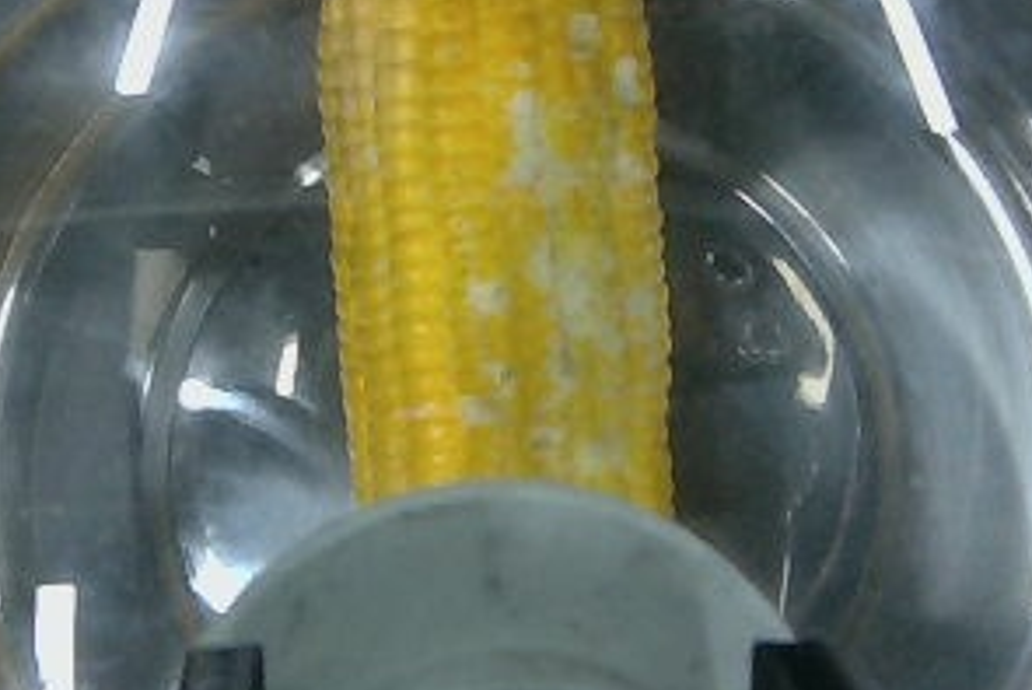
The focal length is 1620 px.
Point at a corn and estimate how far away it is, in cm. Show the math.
Pixel: (484, 50)
Endpoints: (335, 220), (656, 199)
Apparent span = sqrt((656 - 335)**2 + (220 - 199)**2) = 322 px
Actual span ~ 4.8 cm
Depth = focal length * actual span / apparent span = 1620 * 4.8 / 322 = 24.1 cm
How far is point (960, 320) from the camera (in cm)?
24.2
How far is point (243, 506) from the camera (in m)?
0.246
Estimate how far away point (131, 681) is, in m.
0.241
